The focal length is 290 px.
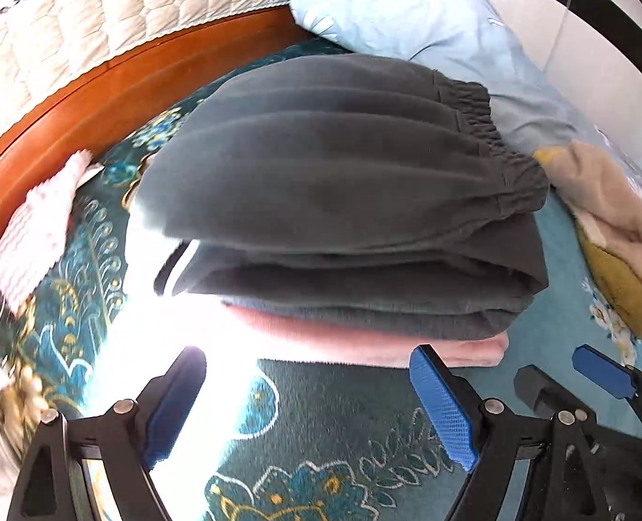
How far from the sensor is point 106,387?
174 millimetres

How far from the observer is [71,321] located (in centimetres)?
19.8

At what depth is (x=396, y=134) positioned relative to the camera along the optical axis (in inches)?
4.43

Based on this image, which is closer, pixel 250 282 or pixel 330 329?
pixel 250 282

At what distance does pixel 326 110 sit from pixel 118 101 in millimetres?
386

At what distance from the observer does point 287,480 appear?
0.160m

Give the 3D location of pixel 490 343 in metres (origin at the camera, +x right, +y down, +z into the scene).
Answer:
(0.131, 0.063, 0.187)

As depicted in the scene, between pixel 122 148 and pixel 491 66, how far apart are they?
65.3 centimetres

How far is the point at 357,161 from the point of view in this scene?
0.365 ft

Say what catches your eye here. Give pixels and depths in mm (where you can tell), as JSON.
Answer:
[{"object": "teal floral bedspread", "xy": [322, 440], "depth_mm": 179}, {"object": "pink-white cloth", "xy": [37, 225]}, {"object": "quilted mattress", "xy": [51, 34]}, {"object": "folded pink garment", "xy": [401, 346], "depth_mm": 185}]

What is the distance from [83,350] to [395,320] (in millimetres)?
263

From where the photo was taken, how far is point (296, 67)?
142 mm

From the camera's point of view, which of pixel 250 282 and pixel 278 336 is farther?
pixel 278 336

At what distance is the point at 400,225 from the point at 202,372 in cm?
9.4

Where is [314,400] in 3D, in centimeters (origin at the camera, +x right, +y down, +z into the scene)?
(-0.4, 10.4, 19.5)

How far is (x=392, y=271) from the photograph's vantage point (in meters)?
0.131

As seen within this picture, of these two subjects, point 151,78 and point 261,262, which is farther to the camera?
point 151,78

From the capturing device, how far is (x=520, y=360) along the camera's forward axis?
8.68 inches
